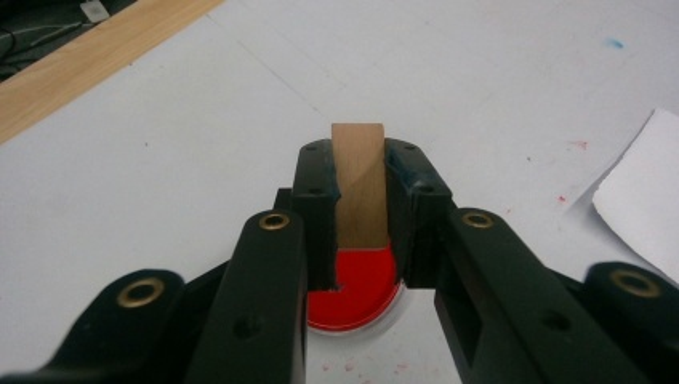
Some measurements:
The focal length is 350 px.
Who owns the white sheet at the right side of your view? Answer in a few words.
Can't tell from the photo.
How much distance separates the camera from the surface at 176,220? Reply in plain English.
In this image, the depth of the surface at 176,220 is roughly 9.1 inches.
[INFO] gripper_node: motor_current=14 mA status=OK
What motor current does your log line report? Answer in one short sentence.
The log reports a motor current of 14 mA.
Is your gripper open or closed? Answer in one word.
Closed
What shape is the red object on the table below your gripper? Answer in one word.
Round
